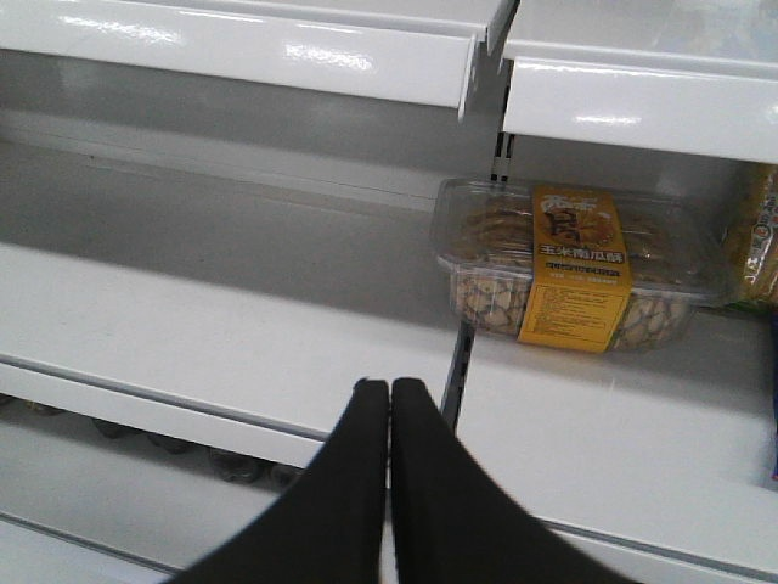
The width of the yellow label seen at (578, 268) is 7.2 cm.
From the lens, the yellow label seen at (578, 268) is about 46.9 cm away.
